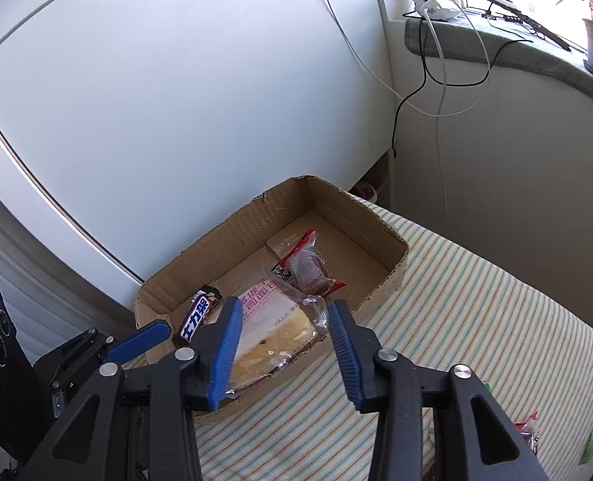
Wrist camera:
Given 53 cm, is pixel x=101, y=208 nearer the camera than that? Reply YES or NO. YES
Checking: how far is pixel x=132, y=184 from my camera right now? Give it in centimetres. Somewhere near 23.0 cm.
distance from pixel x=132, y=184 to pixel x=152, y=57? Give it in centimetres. I'd say 13.5 cm.
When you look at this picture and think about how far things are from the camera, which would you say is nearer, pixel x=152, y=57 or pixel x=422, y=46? Pixel x=152, y=57 is the nearer one.
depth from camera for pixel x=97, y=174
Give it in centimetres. Maybe 19.6 cm.
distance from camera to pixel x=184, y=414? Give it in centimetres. About 5.0 cm from the camera.
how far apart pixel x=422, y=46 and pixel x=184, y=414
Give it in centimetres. That's roughly 57.3 cm.
